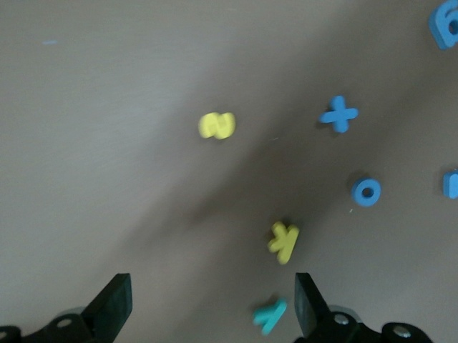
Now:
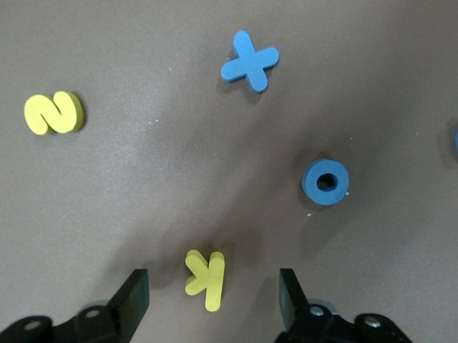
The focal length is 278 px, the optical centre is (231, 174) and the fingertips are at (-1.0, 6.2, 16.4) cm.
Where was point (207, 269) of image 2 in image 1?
[285, 236]
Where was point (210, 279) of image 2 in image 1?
[286, 242]
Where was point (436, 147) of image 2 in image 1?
[431, 181]
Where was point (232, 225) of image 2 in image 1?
[306, 209]
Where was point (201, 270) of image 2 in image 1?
[281, 236]
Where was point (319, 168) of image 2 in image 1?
[365, 184]
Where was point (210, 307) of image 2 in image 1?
[282, 261]
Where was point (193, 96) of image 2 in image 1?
[299, 127]
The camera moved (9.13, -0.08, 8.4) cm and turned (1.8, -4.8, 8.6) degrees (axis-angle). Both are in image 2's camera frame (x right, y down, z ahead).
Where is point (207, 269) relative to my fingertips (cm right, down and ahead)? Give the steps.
In image 1: (285, 236)
Lens distortion: small
Without the rotation = (285, 236) rotated by (-1.8, 4.8, -8.6) degrees = (320, 236)
Shift in x = 320 - 207 = 113 px
Pixels from centre = 320 - 231 = 89 px
Depth = (focal length · move right - pixels from centre · move ahead) / shift = (278 · 9.13 - 89 · 8.4) / 113 = (2538.14 - 747.6) / 113 = 1790.54 / 113 = 15.8 cm
Right of the camera = (x - centre x) · depth / focal length = (207 - 231) · 15.8 / 278 = -1.4 cm
Down from the camera = (y - centre y) · depth / focal length = (269 - 174) · 15.8 / 278 = 5.4 cm
Offset = (right, down, depth) - fingertips = (-1.4, 5.4, 15.8) - (-1.0, 6.2, 16.4) = (-0.4, -0.8, -0.6) cm
If I closed now, would that point be between the fingertips? yes
